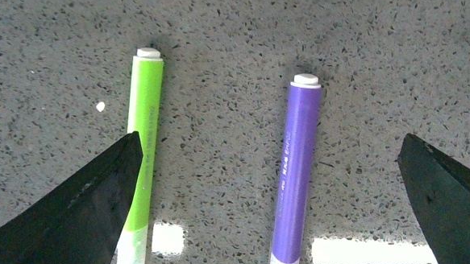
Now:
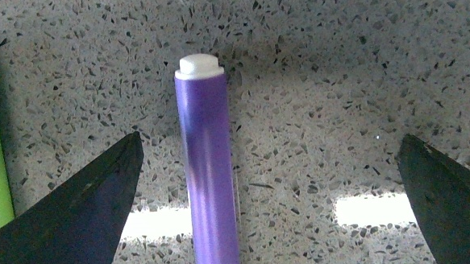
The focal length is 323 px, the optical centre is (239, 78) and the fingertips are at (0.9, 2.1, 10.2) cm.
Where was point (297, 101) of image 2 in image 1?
[359, 112]
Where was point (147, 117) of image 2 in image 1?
[261, 109]
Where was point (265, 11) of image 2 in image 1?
[349, 54]
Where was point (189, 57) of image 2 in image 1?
[301, 74]
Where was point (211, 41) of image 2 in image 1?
[312, 67]
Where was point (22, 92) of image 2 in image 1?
[180, 80]
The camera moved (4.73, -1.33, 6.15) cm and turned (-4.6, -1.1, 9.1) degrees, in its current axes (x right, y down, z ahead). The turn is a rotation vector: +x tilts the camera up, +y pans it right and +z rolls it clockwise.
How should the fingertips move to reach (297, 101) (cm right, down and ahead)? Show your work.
Match in image 1: (359, 112)
Lens distortion: small
With the camera's turn undone = (359, 112) rotated by (4.6, 1.1, -9.1) degrees = (368, 66)
Shift in x = 368 - 297 = 71 px
Pixels from centre = 368 - 239 = 129 px
Depth = (focal length · move right - pixels from centre · move ahead) / shift = (323 · 4.73 - 129 · 6.15) / 71 = (1527.79 - 793.35) / 71 = 734.44 / 71 = 10.3 cm
Right of the camera = (x - centre x) · depth / focal length = (297 - 239) · 10.3 / 323 = 1.8 cm
Down from the camera = (y - centre y) · depth / focal length = (101 - 78) · 10.3 / 323 = 0.7 cm
Offset = (right, down, depth) - fingertips = (1.8, 0.7, 10.3) - (0.9, 2.1, 10.2) = (0.9, -1.4, 0.1) cm
Would closing now pinch that exact spot? maybe
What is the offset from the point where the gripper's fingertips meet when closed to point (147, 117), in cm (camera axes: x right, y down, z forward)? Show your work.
Match in image 1: (261, 109)
Lens distortion: small
With the camera's turn undone = (261, 109) rotated by (4.6, 1.1, -9.1) degrees = (270, 79)
Shift in x = 270 - 147 = 123 px
Pixels from centre = 270 - 239 = 31 px
Depth = (focal length · move right - pixels from centre · move ahead) / shift = (323 · 4.73 - 31 · 6.15) / 123 = (1527.79 - 190.65) / 123 = 1337.14 / 123 = 10.9 cm
Right of the camera = (x - centre x) · depth / focal length = (147 - 239) · 10.9 / 323 = -3.1 cm
Down from the camera = (y - centre y) · depth / focal length = (117 - 78) · 10.9 / 323 = 1.3 cm
Offset = (right, down, depth) - fingertips = (-3.1, 1.3, 10.9) - (0.9, 2.1, 10.2) = (-4.0, -0.8, 0.7) cm
Would closing now pinch that exact spot? maybe
